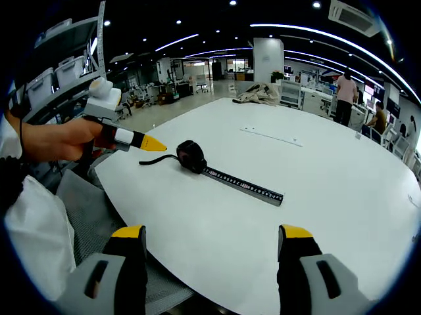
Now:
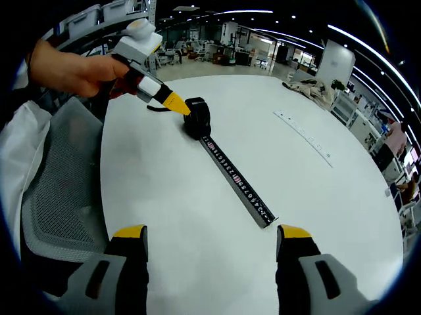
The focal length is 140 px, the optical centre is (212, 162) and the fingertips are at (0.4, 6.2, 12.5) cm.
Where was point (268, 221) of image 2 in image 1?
[280, 199]
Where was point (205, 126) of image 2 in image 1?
[201, 161]
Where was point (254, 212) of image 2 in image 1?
[267, 199]
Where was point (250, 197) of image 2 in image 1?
[260, 192]
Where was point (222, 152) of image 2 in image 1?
[224, 173]
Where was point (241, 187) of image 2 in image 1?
[250, 189]
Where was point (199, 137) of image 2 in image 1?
[200, 170]
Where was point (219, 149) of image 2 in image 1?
[220, 173]
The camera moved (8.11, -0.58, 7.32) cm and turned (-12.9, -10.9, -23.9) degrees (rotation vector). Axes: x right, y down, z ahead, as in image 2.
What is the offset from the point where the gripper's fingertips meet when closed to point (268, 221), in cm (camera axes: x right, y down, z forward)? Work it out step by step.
Same point in image 1: (280, 199)
Lens distortion: large, but it mostly cancels out here
Corrected for the turn = (280, 199) rotated by (12.9, 10.9, 23.9) degrees = (294, 200)
Shift in x = 294 - 268 = 26 px
Pixels from centre = 294 - 212 = 82 px
Depth = (focal length * move right - pixels from centre * move ahead) / shift = (140 * 8.11 - 82 * 7.32) / 26 = (1135.4 - 600.24) / 26 = 535.16 / 26 = 20.6 cm
Right of the camera: about 9.3 cm
Down from the camera: about 9.9 cm
From the fingertips = (right, down, depth) - fingertips = (9.3, 9.9, 20.6) - (0.4, 6.2, 12.5) = (8.9, 3.7, 8.1) cm
If I closed now, would that point be between the fingertips? no
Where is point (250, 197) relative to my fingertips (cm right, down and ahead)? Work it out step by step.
Same point in image 1: (260, 192)
Lens distortion: small
Corrected for the turn = (260, 192) rotated by (12.9, 10.9, 23.9) degrees = (278, 185)
Shift in x = 278 - 250 = 28 px
Pixels from centre = 278 - 212 = 66 px
Depth = (focal length * move right - pixels from centre * move ahead) / shift = (140 * 8.11 - 66 * 7.32) / 28 = (1135.4 - 483.12) / 28 = 652.28 / 28 = 23.3 cm
Right of the camera: about 6.6 cm
Down from the camera: about 6.2 cm
From the fingertips = (right, down, depth) - fingertips = (6.6, 6.2, 23.3) - (0.4, 6.2, 12.5) = (6.2, 0.0, 10.8) cm
If I closed now, would that point be between the fingertips? no
